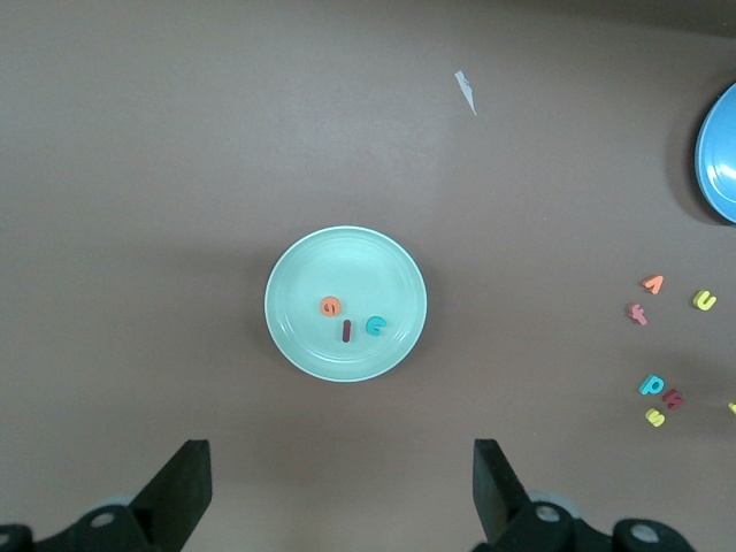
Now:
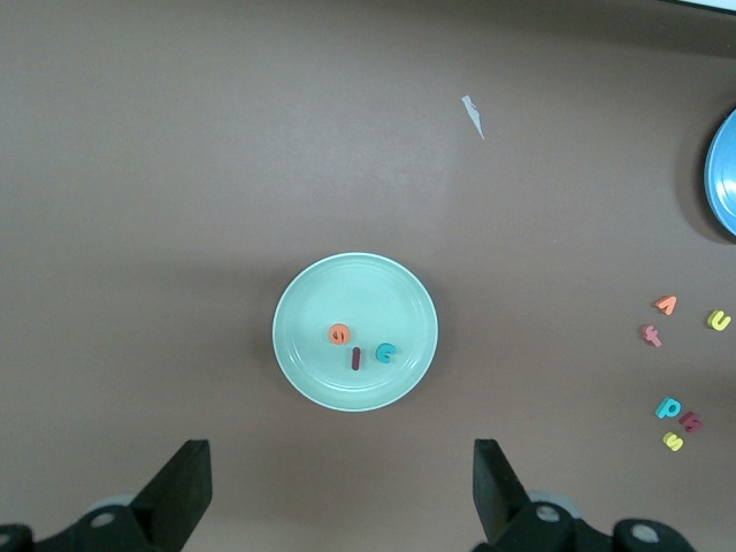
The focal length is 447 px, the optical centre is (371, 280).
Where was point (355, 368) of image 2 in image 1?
[346, 340]
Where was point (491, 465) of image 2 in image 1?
on the gripper
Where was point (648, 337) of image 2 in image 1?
[634, 315]
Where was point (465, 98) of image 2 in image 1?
[458, 73]
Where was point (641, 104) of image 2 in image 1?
[634, 82]
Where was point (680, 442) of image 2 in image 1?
[662, 418]
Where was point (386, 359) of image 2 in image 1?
[376, 332]
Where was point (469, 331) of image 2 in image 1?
[458, 306]
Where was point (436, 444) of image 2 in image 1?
[424, 416]
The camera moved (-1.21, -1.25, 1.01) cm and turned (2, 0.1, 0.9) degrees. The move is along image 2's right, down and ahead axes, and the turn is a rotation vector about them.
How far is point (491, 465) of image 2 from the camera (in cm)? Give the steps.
Match in image 1: it moves with the camera, so can't triangulate
Estimated depth ≈ 12.9 cm
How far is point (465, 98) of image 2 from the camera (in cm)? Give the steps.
Match in image 1: (458, 73)
Lens distortion: small
With the camera's turn undone = (458, 73) rotated by (-2, -0.1, -0.9) degrees = (453, 90)
Disparity in x = 453 − 465 = -12 px
Pixels from centre = 453 − 371 = 82 px
Depth = (focal length × move right − pixels from centre × move ahead) / disparity = (447 × (-1.21) − 82 × 1.01) / (-12) = (-540.87 − 82.82) / (-12) = -623.69 / (-12) = 52.0 cm
